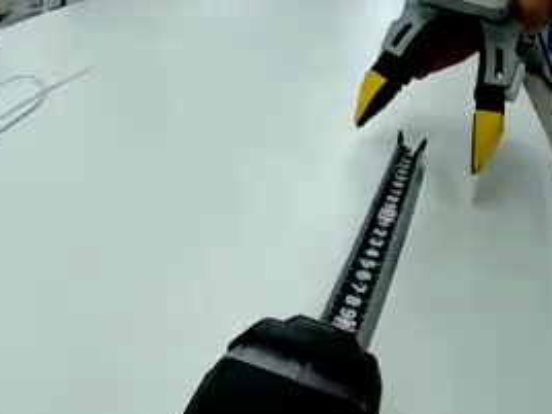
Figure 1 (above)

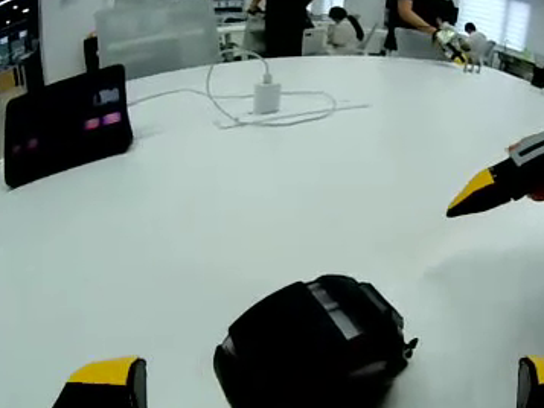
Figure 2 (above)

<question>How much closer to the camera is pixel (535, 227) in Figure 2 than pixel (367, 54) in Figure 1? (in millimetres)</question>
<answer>373 mm.</answer>
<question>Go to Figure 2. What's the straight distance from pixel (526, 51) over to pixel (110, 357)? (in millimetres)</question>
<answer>Roughly 6161 mm.</answer>
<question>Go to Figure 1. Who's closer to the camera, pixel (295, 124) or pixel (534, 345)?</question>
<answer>Pixel (534, 345).</answer>
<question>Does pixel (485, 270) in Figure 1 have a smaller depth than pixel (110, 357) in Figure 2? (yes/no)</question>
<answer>No.</answer>
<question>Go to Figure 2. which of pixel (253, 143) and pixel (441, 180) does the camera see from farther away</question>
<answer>Pixel (253, 143).</answer>
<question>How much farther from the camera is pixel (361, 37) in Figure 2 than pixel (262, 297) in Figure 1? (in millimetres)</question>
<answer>2794 mm.</answer>
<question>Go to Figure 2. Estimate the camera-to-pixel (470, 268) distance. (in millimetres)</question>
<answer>Roughly 232 mm.</answer>
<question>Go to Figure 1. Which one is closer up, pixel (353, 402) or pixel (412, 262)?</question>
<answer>Pixel (353, 402).</answer>
